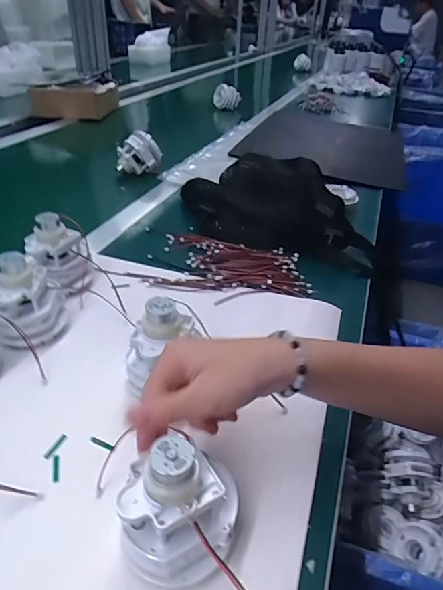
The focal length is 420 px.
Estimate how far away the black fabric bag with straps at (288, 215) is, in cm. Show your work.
Edge pixels: (181, 199), (373, 245)
Actual size ≈ 27.8 cm
Size in pixels = sqrt((373 - 181)^2 + (245 - 199)^2) = 197 px
Distance = focal length * actual size / size in pixels = 420 * 27.8 / 197 = 59.3 cm
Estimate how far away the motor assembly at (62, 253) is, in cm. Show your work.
Edge pixels: (34, 221), (92, 279)
Actual size ≈ 8.9 cm
Size in pixels = sqrt((92 - 34)^2 + (279 - 221)^2) = 82 px
Distance = focal length * actual size / size in pixels = 420 * 8.9 / 82 = 45.6 cm
